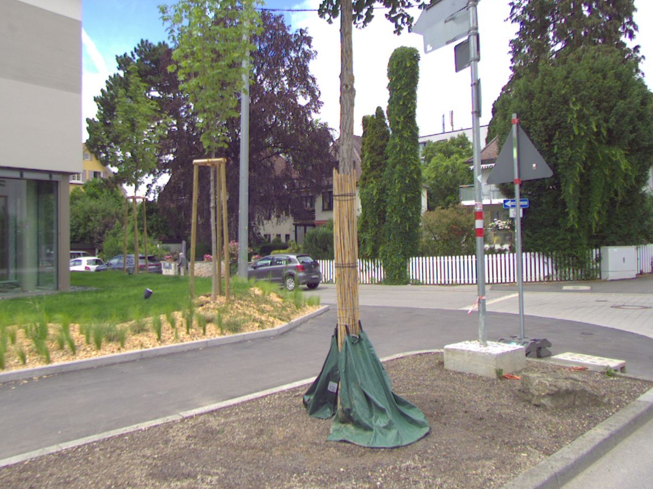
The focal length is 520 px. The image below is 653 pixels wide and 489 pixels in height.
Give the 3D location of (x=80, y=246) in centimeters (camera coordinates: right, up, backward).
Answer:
(-2344, -26, -4767)

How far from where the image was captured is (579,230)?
1953 cm

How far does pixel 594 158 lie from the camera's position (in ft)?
60.2

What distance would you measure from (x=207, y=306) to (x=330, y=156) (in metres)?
32.1

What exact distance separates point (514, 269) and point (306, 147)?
20090 millimetres

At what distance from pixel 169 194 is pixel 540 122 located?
26.5 m

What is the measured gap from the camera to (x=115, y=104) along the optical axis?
15189mm

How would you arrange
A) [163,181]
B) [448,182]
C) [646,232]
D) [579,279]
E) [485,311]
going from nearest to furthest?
1. [485,311]
2. [579,279]
3. [646,232]
4. [163,181]
5. [448,182]

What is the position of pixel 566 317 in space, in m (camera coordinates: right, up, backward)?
(4.65, -1.36, -11.08)

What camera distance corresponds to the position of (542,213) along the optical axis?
1957 cm

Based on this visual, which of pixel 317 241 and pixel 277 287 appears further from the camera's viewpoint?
pixel 317 241

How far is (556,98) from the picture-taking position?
1802 cm

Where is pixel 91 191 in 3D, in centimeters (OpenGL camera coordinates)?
(-2484, 536, -5263)

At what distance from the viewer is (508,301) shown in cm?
1458

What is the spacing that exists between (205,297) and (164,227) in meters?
37.0

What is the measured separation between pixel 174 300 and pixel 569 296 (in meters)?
11.4

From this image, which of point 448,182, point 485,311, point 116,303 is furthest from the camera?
point 448,182

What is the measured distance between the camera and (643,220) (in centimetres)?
2030

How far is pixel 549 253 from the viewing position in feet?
64.6

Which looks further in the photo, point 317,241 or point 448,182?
point 448,182

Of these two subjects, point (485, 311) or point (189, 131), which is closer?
point (485, 311)

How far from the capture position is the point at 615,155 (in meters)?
18.3

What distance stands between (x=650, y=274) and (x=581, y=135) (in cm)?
569
